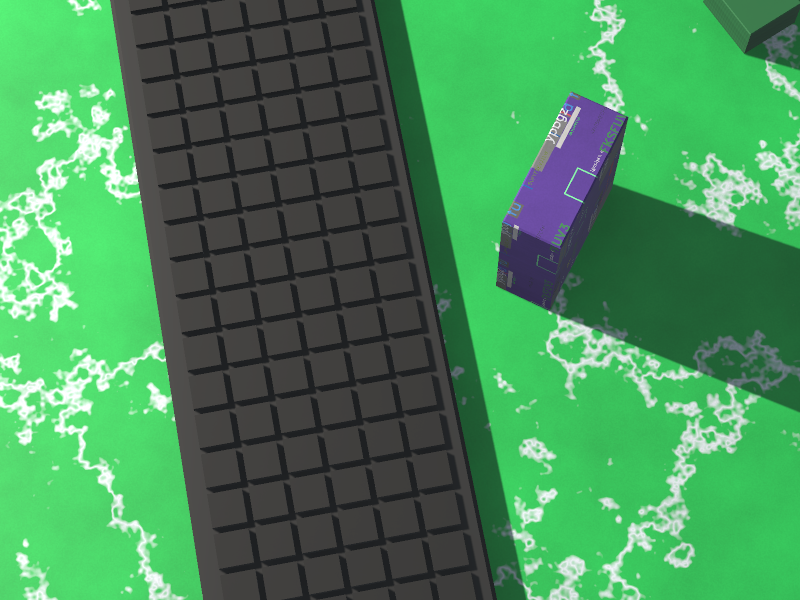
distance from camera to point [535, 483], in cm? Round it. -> Around 91 centimetres.
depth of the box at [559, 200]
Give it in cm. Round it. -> About 86 centimetres from the camera.
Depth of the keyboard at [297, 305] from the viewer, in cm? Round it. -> 93 centimetres or so.
